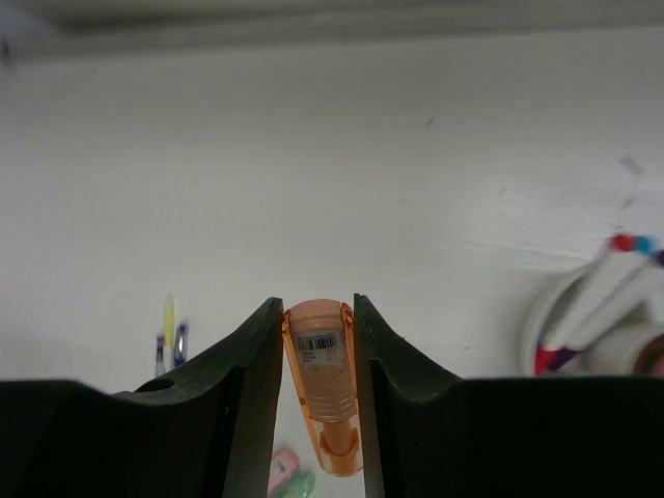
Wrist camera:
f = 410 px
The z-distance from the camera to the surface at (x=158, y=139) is 18.5 inches.
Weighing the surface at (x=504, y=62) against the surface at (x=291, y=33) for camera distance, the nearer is the surface at (x=504, y=62).
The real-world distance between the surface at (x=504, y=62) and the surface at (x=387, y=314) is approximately 9.7 inches.
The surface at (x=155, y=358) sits 17.5 inches from the camera.
